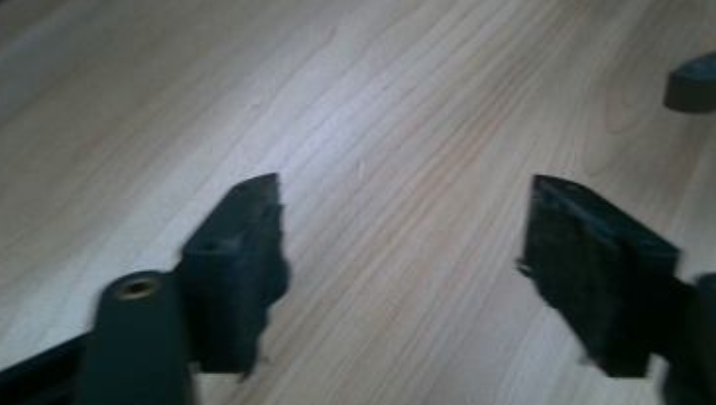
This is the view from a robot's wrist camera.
Does the camera see the point at 408,95 at a greater distance than the point at 711,378?
A. Yes B. No
Answer: A.
The point at 504,20 and the point at 610,327: distance?
A. 7.3in B. 1.1in C. 2.0in D. 3.8in
Answer: A.
Compute the norm of the vector from the point at 85,150 to the point at 142,36.
A. 0.5in B. 0.8in C. 1.3in D. 2.0in
Answer: D.
